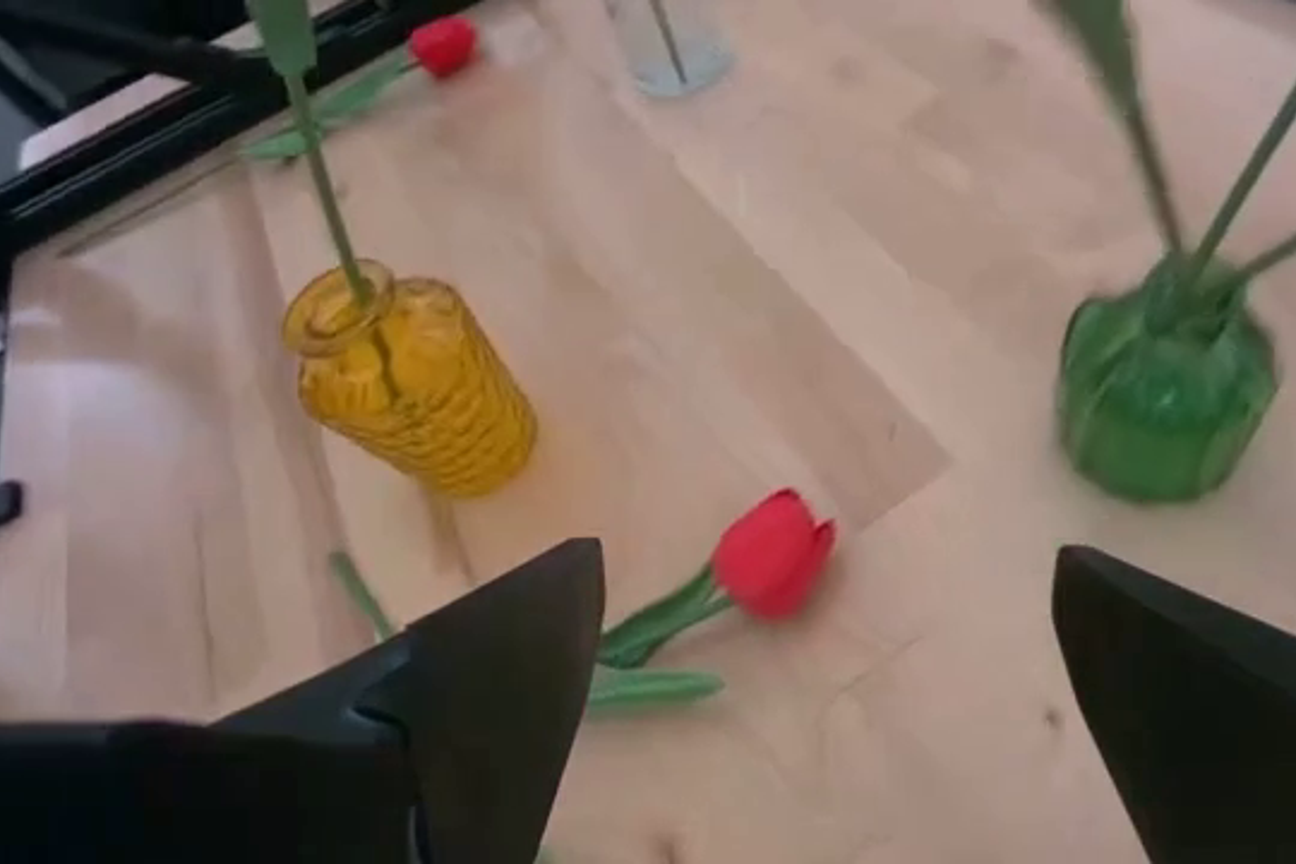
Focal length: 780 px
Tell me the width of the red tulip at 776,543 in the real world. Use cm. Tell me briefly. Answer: I'd estimate 3.5 centimetres.
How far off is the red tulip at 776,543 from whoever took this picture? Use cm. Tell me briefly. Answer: That's 27.0 centimetres.
